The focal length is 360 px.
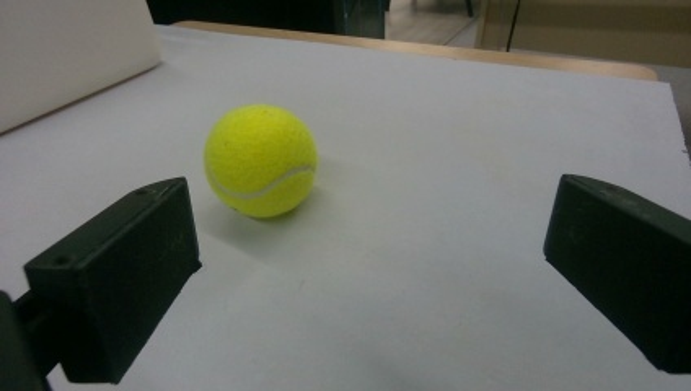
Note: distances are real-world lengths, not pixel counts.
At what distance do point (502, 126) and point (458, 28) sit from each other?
2.094 meters

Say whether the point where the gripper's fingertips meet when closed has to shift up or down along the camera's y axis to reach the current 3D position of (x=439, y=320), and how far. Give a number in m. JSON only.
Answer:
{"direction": "down", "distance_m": 0.050}

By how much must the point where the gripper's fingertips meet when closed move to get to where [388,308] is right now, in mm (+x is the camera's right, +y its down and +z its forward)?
(12, 47, 54)

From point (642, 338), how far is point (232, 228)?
0.195 metres

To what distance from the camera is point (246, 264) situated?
19.4cm

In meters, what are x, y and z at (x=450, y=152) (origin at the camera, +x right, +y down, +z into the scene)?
(0.077, -0.031, 0.260)

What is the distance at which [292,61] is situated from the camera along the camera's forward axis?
1.434 feet

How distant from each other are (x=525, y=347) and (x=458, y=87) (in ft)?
0.856

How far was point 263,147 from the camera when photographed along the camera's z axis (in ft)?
0.600

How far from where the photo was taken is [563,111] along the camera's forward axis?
0.289 metres

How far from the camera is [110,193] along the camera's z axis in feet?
0.833

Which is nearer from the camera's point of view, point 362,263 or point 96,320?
point 96,320

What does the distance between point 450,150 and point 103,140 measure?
30.0 centimetres

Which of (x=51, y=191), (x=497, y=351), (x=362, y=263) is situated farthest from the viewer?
(x=51, y=191)

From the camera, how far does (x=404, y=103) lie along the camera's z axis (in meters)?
0.324

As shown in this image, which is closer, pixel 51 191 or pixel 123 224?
pixel 123 224

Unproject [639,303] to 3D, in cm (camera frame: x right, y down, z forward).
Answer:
(5.7, 2.1, 6.8)

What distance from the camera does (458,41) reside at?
74.62 inches

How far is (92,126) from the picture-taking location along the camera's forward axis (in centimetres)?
33.9

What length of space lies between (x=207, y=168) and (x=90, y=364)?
14.3 cm

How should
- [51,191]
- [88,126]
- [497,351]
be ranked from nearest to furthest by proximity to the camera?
[497,351]
[51,191]
[88,126]

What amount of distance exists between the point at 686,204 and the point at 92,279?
0.274 meters

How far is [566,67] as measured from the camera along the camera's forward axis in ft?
1.390

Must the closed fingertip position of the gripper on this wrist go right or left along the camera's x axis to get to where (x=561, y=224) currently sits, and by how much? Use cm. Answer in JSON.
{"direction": "right", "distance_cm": 4.4}

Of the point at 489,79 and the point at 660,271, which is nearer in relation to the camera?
the point at 660,271

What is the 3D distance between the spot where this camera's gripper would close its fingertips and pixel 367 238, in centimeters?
9.1

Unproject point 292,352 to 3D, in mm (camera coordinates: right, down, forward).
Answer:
(-23, 69, 154)
